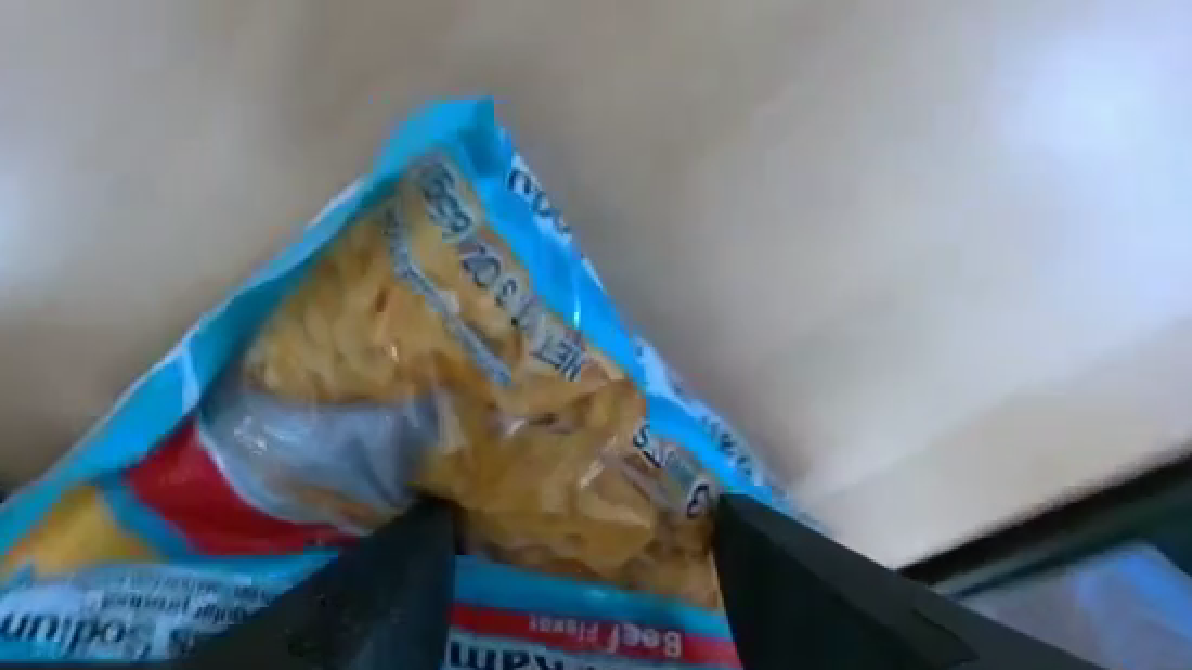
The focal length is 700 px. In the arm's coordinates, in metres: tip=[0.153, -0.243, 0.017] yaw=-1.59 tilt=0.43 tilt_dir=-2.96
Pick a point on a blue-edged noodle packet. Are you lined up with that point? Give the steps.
Blue-edged noodle packet: at (406, 436)
Spot straight below the gripper: (582, 520)
Error right in the image ≈ -0.026 m
Error up in the image ≈ 0.013 m
Image right, in the arm's axes = (cos(yaw), sin(yaw)) = (cos(-1.59), sin(-1.59)) = (-0.019, -1.000)
Image up, in the arm's axes = (-sin(yaw), cos(yaw)) = (1.000, -0.019)
Move = error right × image right + error up × image up = -0.026 × (-0.019, -1.000) + 0.013 × (1.000, -0.019) = (0.013, 0.026) m
Goal = tip + move = (0.153, -0.243) + (0.013, 0.026) = (0.166, -0.217) m
Length of the move = √(0.013² + 0.026²) = 0.029 m
Lined up (within 0.02 m)? 0.029 ≥ 0.02, so no
